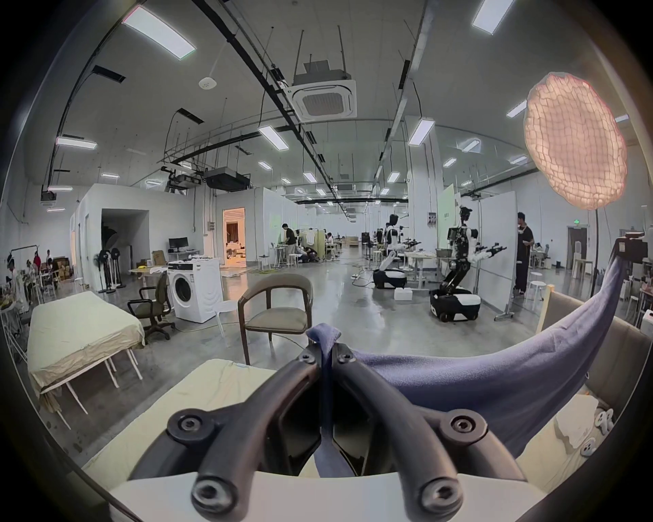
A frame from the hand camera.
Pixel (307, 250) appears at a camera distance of 7.18 m.
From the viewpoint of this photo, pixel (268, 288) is 1.76 m away.
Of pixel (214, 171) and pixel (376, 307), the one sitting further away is pixel (214, 171).
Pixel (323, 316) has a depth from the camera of 2.69 m.
